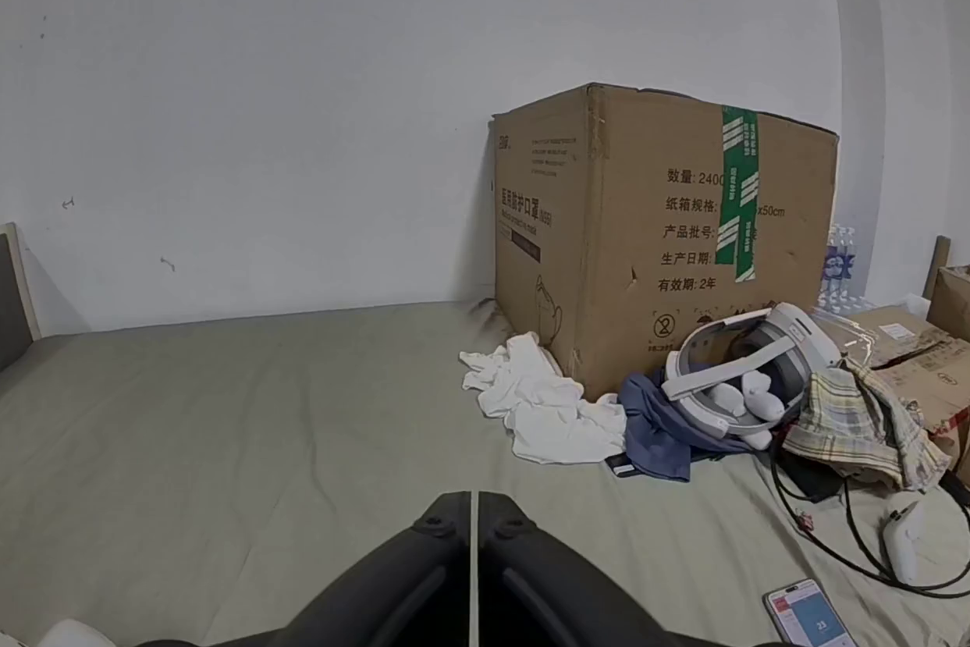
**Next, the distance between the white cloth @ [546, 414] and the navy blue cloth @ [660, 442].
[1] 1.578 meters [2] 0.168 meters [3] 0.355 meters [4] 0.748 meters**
2

